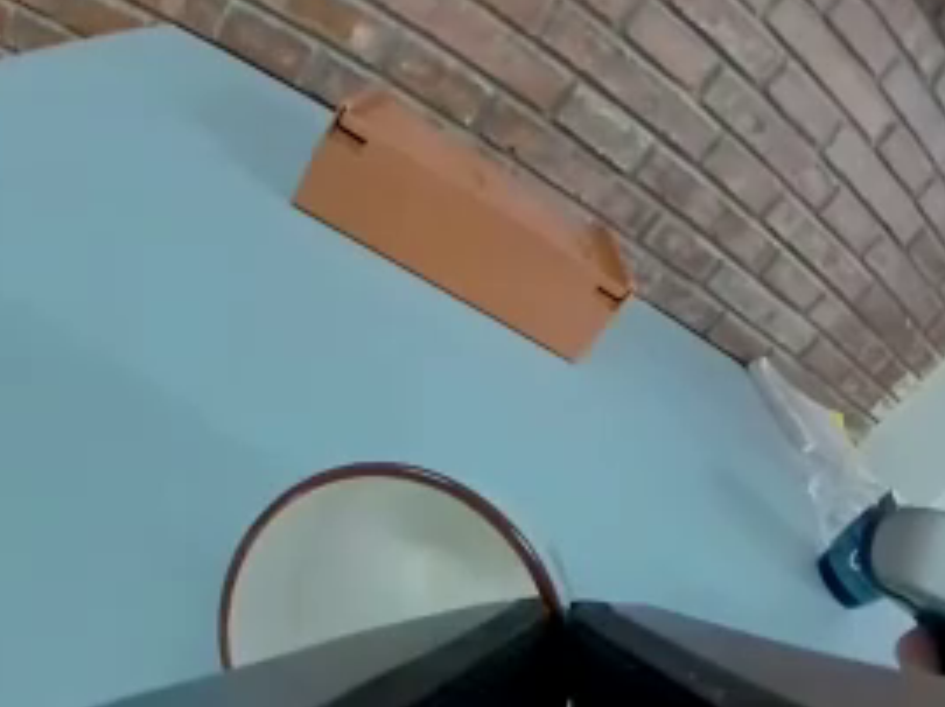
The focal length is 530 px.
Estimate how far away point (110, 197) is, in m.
0.229
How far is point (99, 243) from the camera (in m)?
0.206
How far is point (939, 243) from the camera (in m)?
0.696
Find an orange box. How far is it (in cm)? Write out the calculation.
Location: (460, 229)
Edge pixels: (324, 140), (615, 315)
Span in the image = √((615 − 324)² + (315 − 140)²) = 340 px
Real span ≈ 23.5 cm
Distance = focal length × real span ÷ span in the image = 530 × 23.5 ÷ 340 = 36.6 cm
